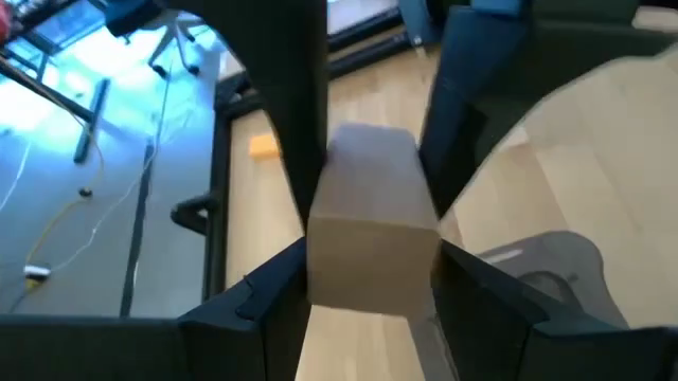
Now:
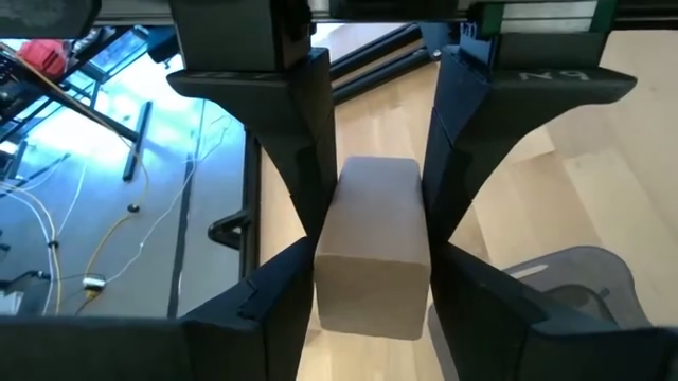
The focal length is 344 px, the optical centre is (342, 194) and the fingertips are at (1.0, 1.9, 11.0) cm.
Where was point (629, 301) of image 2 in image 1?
[597, 286]
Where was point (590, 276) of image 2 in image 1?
[561, 262]
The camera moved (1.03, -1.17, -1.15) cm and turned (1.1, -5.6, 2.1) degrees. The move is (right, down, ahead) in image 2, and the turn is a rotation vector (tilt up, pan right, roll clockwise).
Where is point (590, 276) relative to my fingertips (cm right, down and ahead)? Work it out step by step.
In image 1: (561, 262)
Lens distortion: small
With the camera's turn undone = (561, 262) rotated by (-1.1, 5.6, -2.1) degrees = (615, 265)
Disparity in x = 615 - 590 = 25 px
Pixels from centre = 615 - 342 = 273 px
Depth = (focal length * move right - pixels from centre * move ahead) / disparity = (344 * 1.03 - 273 * (-1.15)) / 25 = (354.32 - (-313.95)) / 25 = 668.27 / 25 = 26.7 cm
Right of the camera ~ 19.6 cm
Down from the camera ~ 6.5 cm
From the fingertips = (right, down, depth) - fingertips = (19.6, 6.5, 26.7) - (1.0, 1.9, 11.0) = (18.6, 4.6, 15.7) cm
Between the fingers? no
